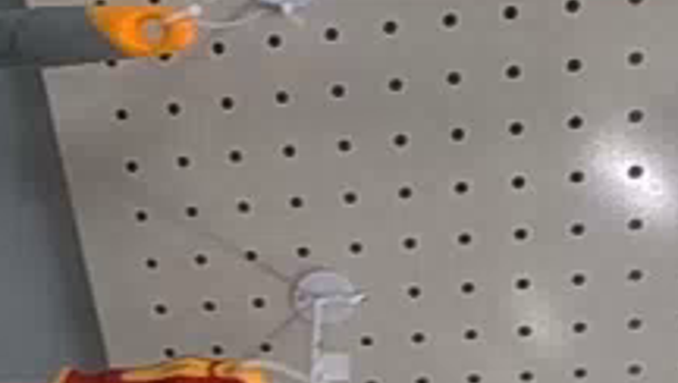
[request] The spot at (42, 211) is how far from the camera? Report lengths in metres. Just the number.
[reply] 0.408
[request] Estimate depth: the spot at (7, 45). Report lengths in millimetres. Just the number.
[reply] 252
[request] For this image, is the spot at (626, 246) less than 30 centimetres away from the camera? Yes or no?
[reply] no
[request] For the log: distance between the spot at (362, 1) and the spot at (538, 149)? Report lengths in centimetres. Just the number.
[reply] 11.6
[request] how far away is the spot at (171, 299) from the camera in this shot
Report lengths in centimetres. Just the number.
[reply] 39.0
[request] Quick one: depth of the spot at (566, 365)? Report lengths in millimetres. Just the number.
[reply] 398
